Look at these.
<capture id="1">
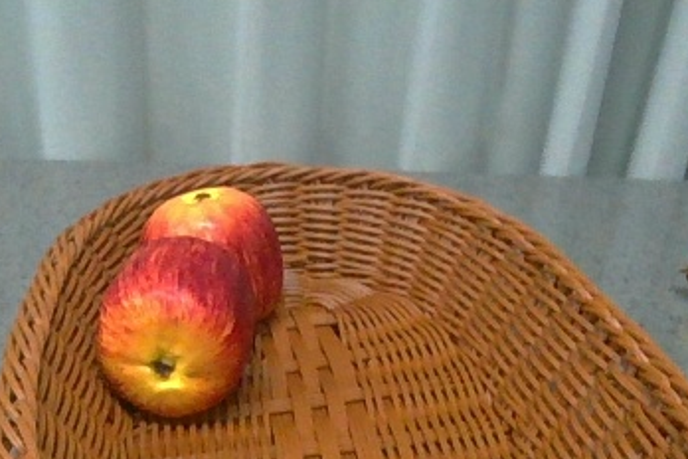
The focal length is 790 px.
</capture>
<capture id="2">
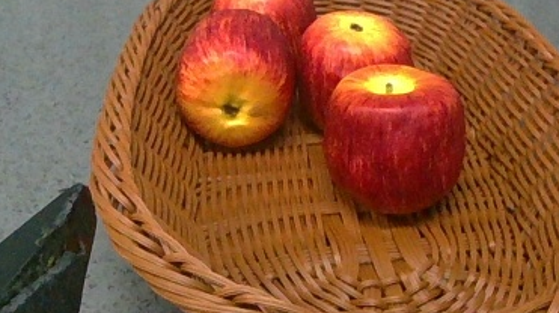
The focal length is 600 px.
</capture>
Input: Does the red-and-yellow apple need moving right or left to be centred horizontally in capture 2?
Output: Left
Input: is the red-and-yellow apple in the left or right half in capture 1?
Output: Left
